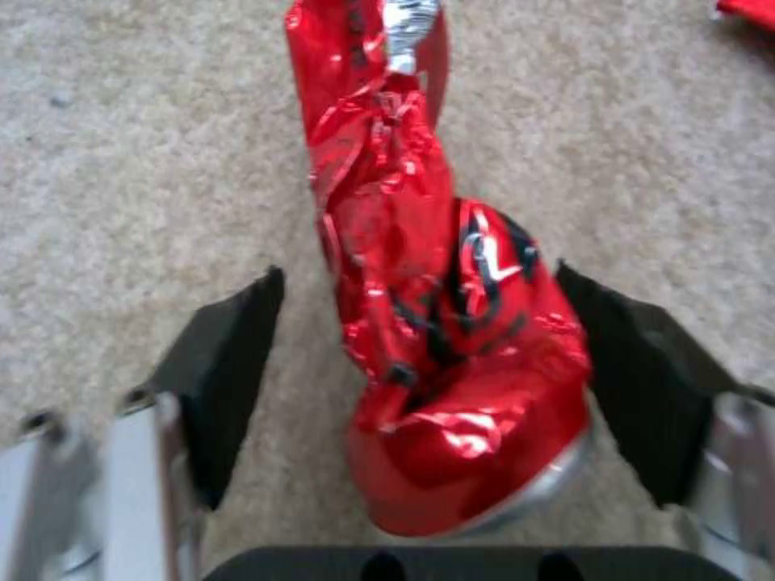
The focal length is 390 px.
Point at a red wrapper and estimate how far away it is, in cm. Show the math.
Position in the image: (464, 336)
Opposite edges: (331, 272), (534, 243)
Span in pixels = √((534 − 331)² + (272 − 243)²) = 205 px
Real span ≈ 4.8 cm
Distance = focal length × real span / span in pixels = 390 × 4.8 / 205 = 9.1 cm
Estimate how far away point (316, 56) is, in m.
0.123
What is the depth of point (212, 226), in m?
0.150
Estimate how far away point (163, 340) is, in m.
0.131
